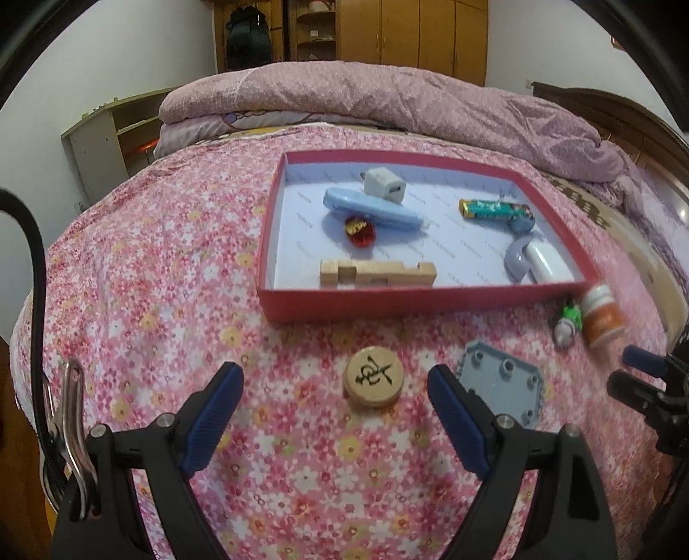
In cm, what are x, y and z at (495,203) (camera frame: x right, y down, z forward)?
(15.7, -8.8, 21.1)

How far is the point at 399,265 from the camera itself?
0.165m

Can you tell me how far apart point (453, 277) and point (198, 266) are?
18.6 cm

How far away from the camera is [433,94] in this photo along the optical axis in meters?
0.545

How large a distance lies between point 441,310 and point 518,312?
0.070 m

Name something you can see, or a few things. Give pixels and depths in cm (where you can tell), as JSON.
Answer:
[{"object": "grey plate", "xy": [501, 385], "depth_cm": 12.7}, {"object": "folded pink quilt", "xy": [387, 99], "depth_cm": 53.9}, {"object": "red-walled box", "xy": [387, 303], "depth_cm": 14.0}, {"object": "blue case", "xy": [370, 211], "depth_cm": 18.4}, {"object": "white charger cube", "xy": [385, 185], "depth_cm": 20.3}, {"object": "low shelf", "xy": [107, 142]}]

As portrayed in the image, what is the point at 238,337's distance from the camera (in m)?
0.147

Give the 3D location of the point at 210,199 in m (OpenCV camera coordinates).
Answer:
(-0.123, -0.095, 0.231)

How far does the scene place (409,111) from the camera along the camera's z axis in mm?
557

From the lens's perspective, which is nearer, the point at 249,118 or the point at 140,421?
the point at 140,421

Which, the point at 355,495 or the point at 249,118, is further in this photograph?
the point at 249,118

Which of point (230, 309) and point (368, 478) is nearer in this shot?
point (368, 478)

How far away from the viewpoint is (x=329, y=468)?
4.25 inches

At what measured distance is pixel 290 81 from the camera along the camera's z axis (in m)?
0.532

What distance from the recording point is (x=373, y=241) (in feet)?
0.600

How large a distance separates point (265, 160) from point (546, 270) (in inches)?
14.12

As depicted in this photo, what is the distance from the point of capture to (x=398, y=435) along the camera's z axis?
0.385ft

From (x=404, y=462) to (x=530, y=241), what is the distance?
203 mm
